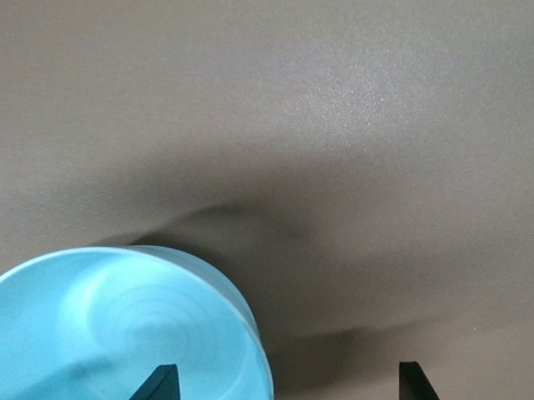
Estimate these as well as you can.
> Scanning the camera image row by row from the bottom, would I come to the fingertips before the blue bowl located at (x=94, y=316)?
yes
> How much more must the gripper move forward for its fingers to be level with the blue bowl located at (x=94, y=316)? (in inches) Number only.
0.9
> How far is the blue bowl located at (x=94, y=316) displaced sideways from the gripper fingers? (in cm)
left 9.7
